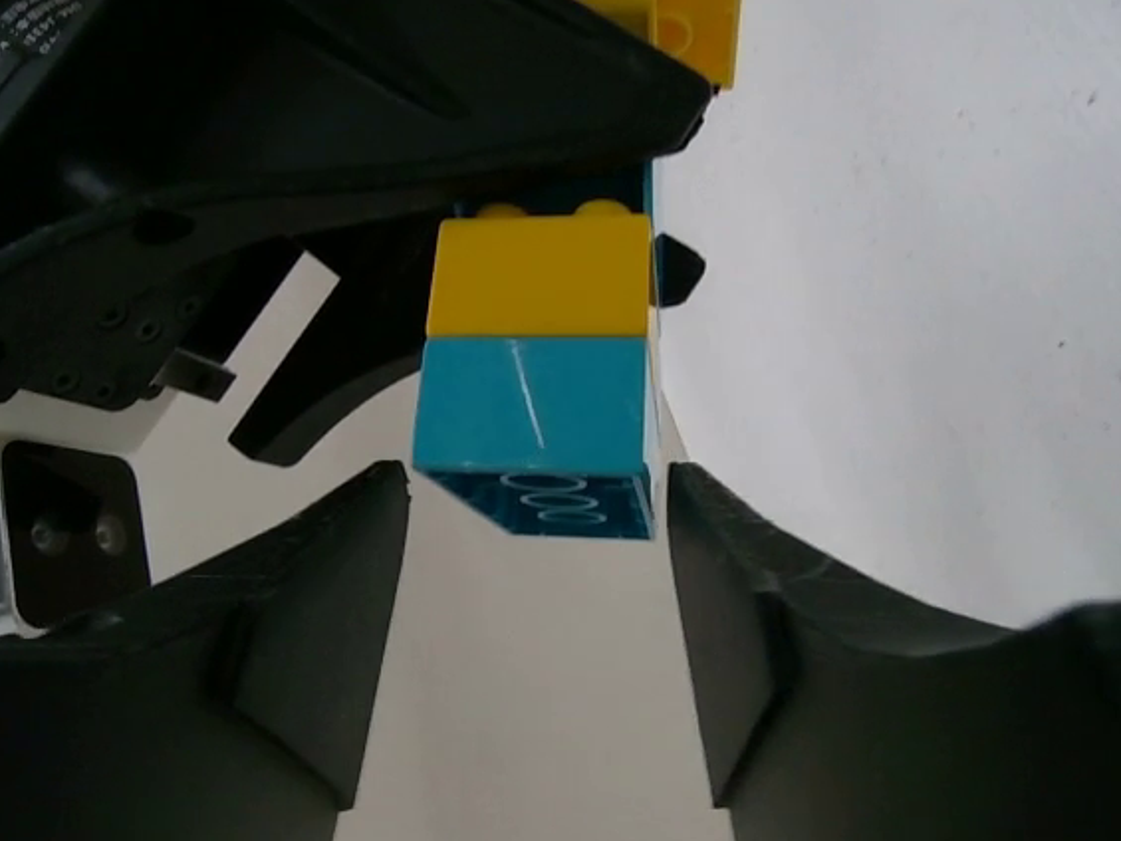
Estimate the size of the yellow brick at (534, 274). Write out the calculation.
Physical size ≈ 3.1 cm
Opposite edges: (435, 274), (649, 274)
Apparent size = 649 - 435 = 214 px
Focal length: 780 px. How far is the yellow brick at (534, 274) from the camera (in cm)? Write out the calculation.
Depth = focal length × physical size / apparent size = 780 × 3.1 / 214 = 11.3 cm
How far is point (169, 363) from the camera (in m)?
0.176
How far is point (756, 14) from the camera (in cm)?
41.8
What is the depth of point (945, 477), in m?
0.358
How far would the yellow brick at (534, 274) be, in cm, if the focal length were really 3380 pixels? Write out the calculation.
Depth = focal length × physical size / apparent size = 3380 × 3.1 / 214 = 49.0 cm
